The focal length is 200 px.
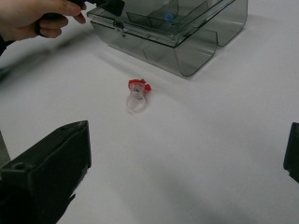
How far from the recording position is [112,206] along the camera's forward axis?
158 millimetres

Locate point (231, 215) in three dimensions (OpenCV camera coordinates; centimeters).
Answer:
(5.2, 6.6, 12.5)

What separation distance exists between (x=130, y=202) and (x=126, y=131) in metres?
0.07

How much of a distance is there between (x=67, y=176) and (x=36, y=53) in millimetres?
425

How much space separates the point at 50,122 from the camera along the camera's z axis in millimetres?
255

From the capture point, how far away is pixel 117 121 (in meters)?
0.22

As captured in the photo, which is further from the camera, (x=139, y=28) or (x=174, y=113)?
(x=139, y=28)

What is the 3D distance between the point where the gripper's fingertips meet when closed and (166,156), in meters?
0.07

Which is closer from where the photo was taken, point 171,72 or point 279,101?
point 279,101

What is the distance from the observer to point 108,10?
28.9 centimetres

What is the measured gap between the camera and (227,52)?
0.742 ft

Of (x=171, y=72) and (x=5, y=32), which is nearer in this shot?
(x=171, y=72)

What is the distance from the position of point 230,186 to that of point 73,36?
408 mm

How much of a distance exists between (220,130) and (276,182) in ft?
0.18

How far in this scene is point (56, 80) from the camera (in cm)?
32.0

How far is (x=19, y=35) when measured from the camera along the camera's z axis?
35.4 cm

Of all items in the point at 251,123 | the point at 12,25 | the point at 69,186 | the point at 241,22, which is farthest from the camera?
the point at 12,25

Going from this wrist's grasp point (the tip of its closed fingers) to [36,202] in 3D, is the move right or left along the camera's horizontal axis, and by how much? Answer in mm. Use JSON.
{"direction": "left", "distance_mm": 50}

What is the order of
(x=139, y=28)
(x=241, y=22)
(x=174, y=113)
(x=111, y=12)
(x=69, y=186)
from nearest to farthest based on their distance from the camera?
(x=69, y=186)
(x=174, y=113)
(x=139, y=28)
(x=241, y=22)
(x=111, y=12)

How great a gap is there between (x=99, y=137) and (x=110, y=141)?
0.051 feet

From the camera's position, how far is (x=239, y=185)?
5.28 inches

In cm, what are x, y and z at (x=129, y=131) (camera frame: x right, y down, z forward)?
(-1.9, 1.9, 20.2)

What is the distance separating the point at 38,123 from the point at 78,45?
18.0 centimetres

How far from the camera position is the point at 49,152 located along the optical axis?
6.6 centimetres

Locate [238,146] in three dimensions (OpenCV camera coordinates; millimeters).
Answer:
(69, 26, 152)

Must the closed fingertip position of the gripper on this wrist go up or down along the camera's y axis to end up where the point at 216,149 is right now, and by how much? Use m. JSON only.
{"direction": "down", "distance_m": 0.023}

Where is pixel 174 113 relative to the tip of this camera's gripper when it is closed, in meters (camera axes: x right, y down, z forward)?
(0.007, -0.005, 0.084)
